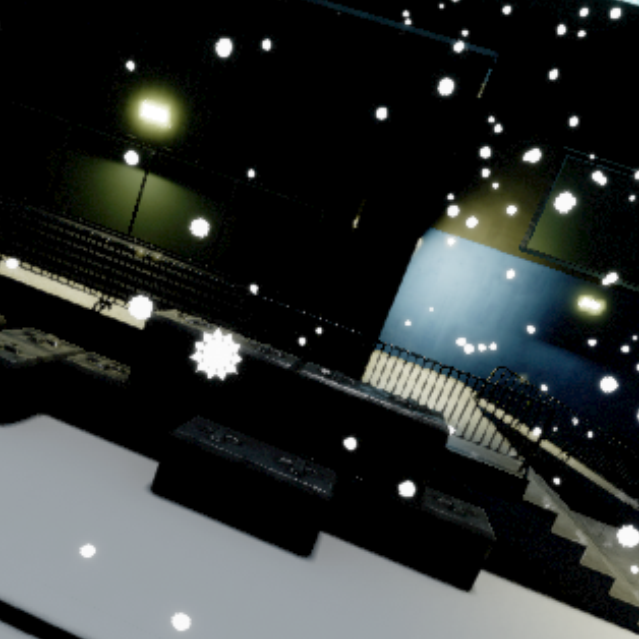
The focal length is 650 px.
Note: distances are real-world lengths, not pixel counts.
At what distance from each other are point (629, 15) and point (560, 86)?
6.13 feet

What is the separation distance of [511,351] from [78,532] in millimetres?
14776

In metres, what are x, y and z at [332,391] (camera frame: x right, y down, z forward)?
(0.13, 0.92, 7.89)

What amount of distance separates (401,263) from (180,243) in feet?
11.9

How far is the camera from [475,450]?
9347 mm

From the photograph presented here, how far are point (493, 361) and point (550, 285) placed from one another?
2.36 metres

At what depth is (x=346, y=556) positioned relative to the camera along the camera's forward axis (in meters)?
7.51

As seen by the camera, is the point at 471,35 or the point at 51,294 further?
the point at 471,35

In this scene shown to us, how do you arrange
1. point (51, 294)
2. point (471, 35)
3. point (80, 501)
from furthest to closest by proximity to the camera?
point (471, 35), point (51, 294), point (80, 501)

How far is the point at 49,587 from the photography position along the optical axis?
464cm

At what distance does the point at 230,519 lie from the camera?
7047mm

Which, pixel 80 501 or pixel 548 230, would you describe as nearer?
pixel 80 501

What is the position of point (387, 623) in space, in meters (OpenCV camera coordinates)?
(0.68, 3.06, 6.24)

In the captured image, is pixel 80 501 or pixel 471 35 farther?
pixel 471 35

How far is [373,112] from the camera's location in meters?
10.4

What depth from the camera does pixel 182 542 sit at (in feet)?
20.5

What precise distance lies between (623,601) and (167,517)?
6135mm

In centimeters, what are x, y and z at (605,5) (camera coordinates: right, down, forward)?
(627, -682, 1705)

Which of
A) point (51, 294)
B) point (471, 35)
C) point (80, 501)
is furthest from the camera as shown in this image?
point (471, 35)

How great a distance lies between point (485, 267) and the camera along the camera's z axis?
18456mm

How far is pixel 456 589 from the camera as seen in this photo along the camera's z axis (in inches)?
307

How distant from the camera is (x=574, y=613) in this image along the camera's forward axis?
8.47 meters

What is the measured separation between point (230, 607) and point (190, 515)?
171 cm
